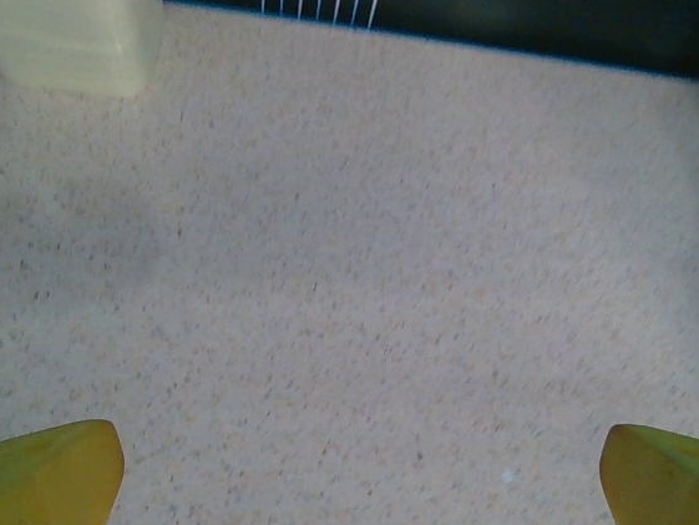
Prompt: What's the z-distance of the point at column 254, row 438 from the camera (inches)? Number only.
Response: 12.1

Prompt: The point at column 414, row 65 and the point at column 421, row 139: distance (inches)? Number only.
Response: 3.7

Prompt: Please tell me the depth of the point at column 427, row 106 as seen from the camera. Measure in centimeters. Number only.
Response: 46.3

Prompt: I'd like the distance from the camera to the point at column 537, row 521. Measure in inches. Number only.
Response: 12.5

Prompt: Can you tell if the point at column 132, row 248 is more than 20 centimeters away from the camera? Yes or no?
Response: Yes.

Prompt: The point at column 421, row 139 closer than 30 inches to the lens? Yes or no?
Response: Yes.

